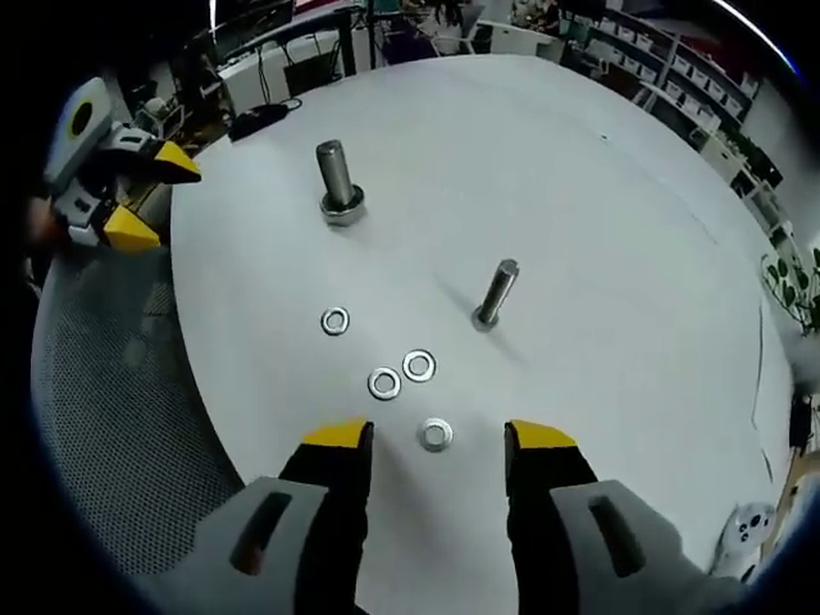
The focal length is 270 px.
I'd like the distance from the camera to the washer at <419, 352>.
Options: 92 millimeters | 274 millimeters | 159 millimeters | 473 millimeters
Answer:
159 millimeters
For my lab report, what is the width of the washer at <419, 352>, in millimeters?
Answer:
19 millimeters
